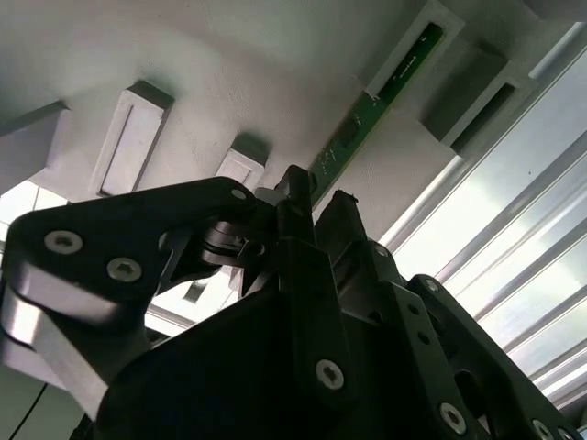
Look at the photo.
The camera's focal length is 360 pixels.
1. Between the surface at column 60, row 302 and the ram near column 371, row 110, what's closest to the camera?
the surface at column 60, row 302
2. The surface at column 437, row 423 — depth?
around 2.5 inches
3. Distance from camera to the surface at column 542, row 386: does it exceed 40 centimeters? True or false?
false
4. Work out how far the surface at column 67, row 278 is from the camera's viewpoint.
around 2.5 inches
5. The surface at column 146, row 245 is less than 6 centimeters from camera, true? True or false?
false
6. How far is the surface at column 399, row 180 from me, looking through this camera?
around 6.8 inches
